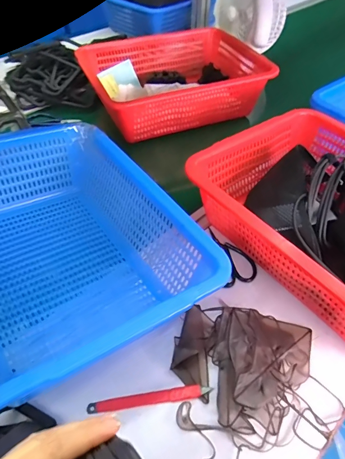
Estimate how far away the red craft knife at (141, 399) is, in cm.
41.2
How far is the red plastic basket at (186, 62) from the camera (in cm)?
84.1
